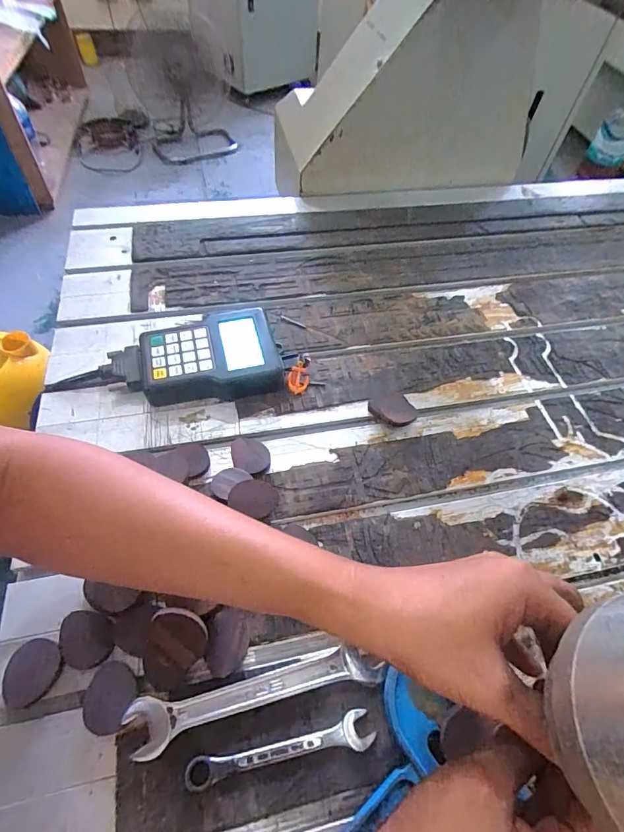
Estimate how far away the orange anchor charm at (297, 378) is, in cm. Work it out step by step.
Edges: (298, 360), (298, 395)
True size parallel to the image plane: about 3.9 cm
Size in the image = 395 - 360 = 35 px
Focal length: about 420 px
Depth = focal length * true size / size in the image = 420 * 3.9 / 35 = 46.8 cm
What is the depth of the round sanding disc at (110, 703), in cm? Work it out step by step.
Edges: (126, 664), (90, 732)
True size parallel to the image plane: about 5.7 cm
Size in the image = sqrt((126 - 90)^2 + (732 - 664)^2) = 77 px
Depth = focal length * true size / size in the image = 420 * 5.7 / 77 = 31.1 cm
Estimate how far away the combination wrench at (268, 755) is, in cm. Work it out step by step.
Edges: (187, 789), (376, 731)
True size parallel to the image plane: about 13.9 cm
Size in the image = sqrt((376 - 187)^2 + (789 - 731)^2) = 198 px
Depth = focal length * true size / size in the image = 420 * 13.9 / 198 = 29.5 cm
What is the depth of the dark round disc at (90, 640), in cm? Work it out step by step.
Edges: (85, 610), (85, 670)
True size parallel to the image plane: about 4.7 cm
Size in the image = 670 - 610 = 60 px
Depth = focal length * true size / size in the image = 420 * 4.7 / 60 = 32.9 cm
